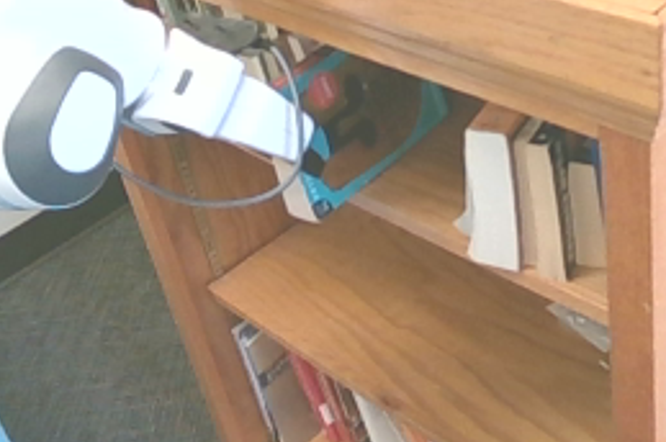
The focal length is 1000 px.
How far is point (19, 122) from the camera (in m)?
0.655
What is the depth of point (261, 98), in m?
0.757
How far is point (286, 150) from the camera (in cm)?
77.5
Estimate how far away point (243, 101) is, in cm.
75.4
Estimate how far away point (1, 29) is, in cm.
66.3
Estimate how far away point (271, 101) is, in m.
0.761
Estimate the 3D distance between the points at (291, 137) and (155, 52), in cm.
12.1
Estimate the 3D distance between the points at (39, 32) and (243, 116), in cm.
15.7
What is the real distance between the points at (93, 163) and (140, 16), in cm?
12.5
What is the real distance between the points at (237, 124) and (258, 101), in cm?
2.3
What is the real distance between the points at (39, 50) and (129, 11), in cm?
8.2
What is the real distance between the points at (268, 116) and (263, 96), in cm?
1.6
